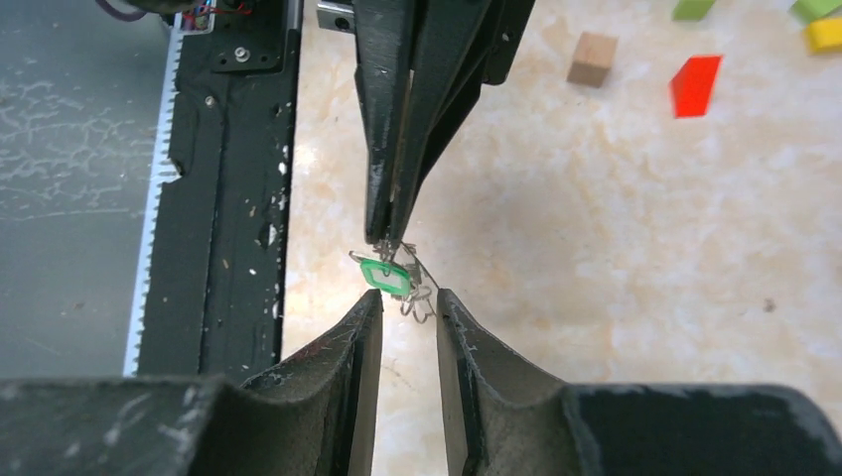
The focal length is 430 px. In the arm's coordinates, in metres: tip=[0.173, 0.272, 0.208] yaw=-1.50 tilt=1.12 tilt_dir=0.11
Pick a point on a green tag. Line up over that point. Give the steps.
Green tag: pixel (387, 277)
Going straight down, the gripper lands at: (431, 328)
Offset right in the picture ≈ -0.009 m
Offset up in the picture ≈ 0.011 m
Picture right, in the arm's axes = (cos(yaw), sin(yaw)) = (cos(-1.50), sin(-1.50)) = (0.071, -0.997)
Picture up, in the arm's axes = (-sin(yaw), cos(yaw)) = (0.997, 0.071)
Move = offset right × picture right + offset up × picture up = -0.009 × (0.071, -0.997) + 0.011 × (0.997, 0.071) = (0.010, 0.010) m
New position = tip + move = (0.173, 0.272) + (0.010, 0.010) = (0.183, 0.282) m
Distance to move = √(0.010² + 0.010²) = 0.014 m
Lined up to begin with (within 0.02 m)? 0.014 < 0.02, so yes
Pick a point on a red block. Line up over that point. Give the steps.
Red block: pixel (691, 84)
Going straight down, the gripper lands at: (431, 328)
Offset right in the picture ≈ 0.214 m
Offset up in the picture ≈ 0.194 m
Picture right, in the arm's axes = (cos(yaw), sin(yaw)) = (cos(-1.50), sin(-1.50)) = (0.071, -0.997)
Picture up, in the arm's axes = (-sin(yaw), cos(yaw)) = (0.997, 0.071)
Move = offset right × picture right + offset up × picture up = 0.214 × (0.071, -0.997) + 0.194 × (0.997, 0.071) = (0.209, -0.200) m
New position = tip + move = (0.173, 0.272) + (0.209, -0.200) = (0.382, 0.072) m
Distance to move = √(0.209² + (-0.200)²) = 0.289 m
Lined up to begin with (within 0.02 m)? 0.289 ≥ 0.02, so no
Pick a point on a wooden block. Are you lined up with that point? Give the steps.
Wooden block: pixel (598, 45)
Going straight down, the gripper lands at: (431, 328)
Offset right in the picture ≈ 0.139 m
Offset up in the picture ≈ 0.228 m
Picture right, in the arm's axes = (cos(yaw), sin(yaw)) = (cos(-1.50), sin(-1.50)) = (0.071, -0.997)
Picture up, in the arm's axes = (-sin(yaw), cos(yaw)) = (0.997, 0.071)
Move = offset right × picture right + offset up × picture up = 0.139 × (0.071, -0.997) + 0.228 × (0.997, 0.071) = (0.237, -0.122) m
New position = tip + move = (0.173, 0.272) + (0.237, -0.122) = (0.410, 0.150) m
Distance to move = √(0.237² + (-0.122)²) = 0.267 m
Lined up (within 0.02 m)? 0.267 ≥ 0.02, so no
